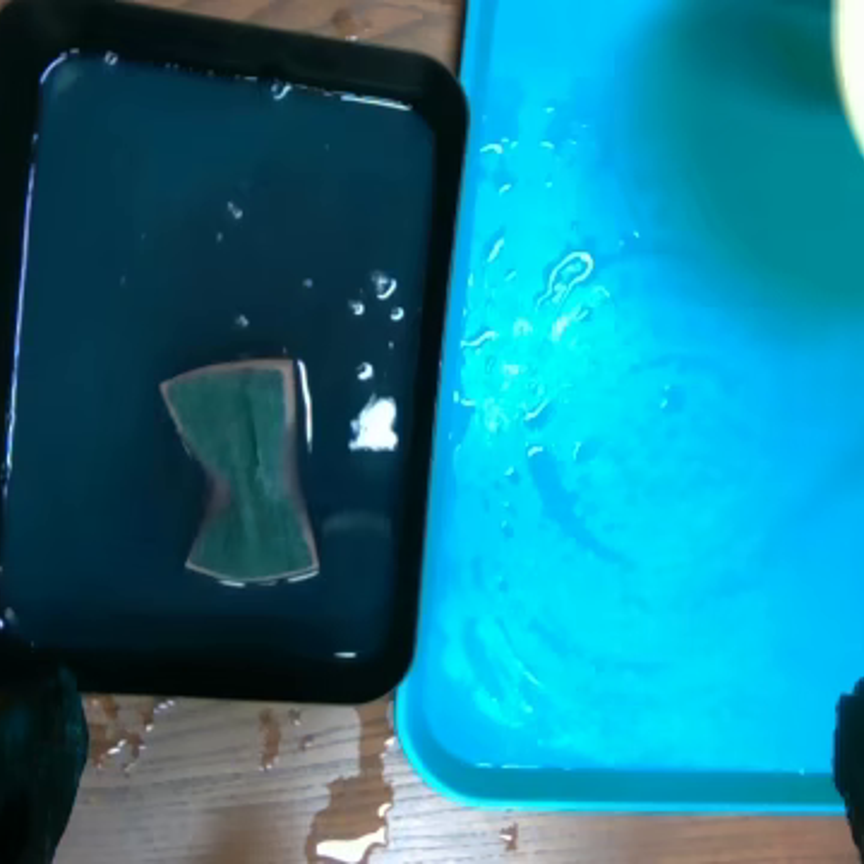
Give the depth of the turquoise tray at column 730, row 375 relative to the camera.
386 mm
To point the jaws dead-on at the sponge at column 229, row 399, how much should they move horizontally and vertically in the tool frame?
left 96 mm, down 55 mm
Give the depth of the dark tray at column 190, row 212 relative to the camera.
336 mm
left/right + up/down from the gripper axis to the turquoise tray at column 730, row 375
right 131 mm, down 72 mm
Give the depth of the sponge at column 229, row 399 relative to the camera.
317 mm
